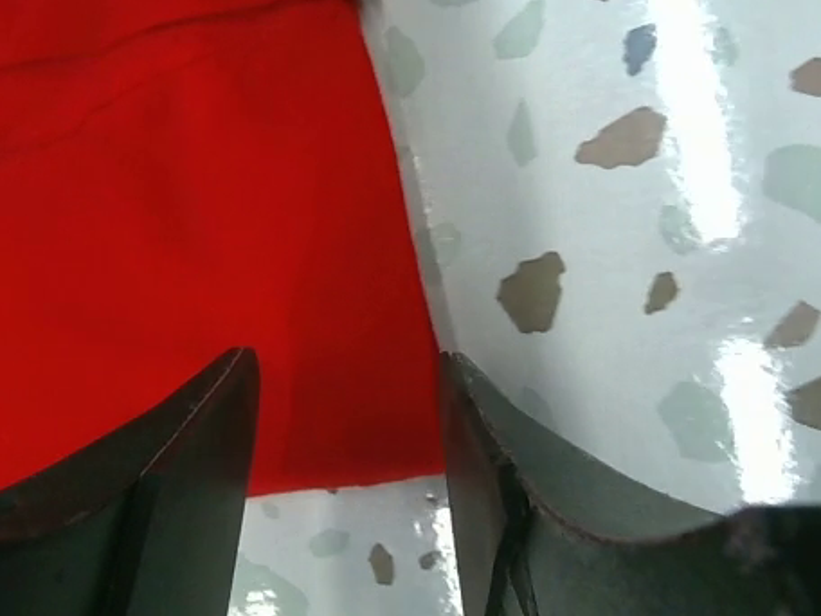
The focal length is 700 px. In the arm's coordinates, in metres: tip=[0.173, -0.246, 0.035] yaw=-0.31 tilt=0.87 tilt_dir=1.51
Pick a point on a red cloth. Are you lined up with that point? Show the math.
Red cloth: at (96, 155)
Where the gripper would land, going straight down: (379, 350)
Offset right in the image ≈ -0.076 m
Offset up in the image ≈ 0.049 m
Image right, in the arm's axes = (cos(yaw), sin(yaw)) = (cos(-0.31), sin(-0.31)) = (0.952, -0.305)
Image up, in the arm's axes = (-sin(yaw), cos(yaw)) = (0.305, 0.952)
Move = offset right · image right + offset up · image up = -0.076 · (0.952, -0.305) + 0.049 · (0.305, 0.952) = (-0.057, 0.070) m
Goal = tip + move = (0.173, -0.246) + (-0.057, 0.070) = (0.116, -0.176) m
Length of the move = √((-0.057)² + 0.070²) = 0.090 m
Lined up (within 0.02 m)? 0.090 ≥ 0.02, so no
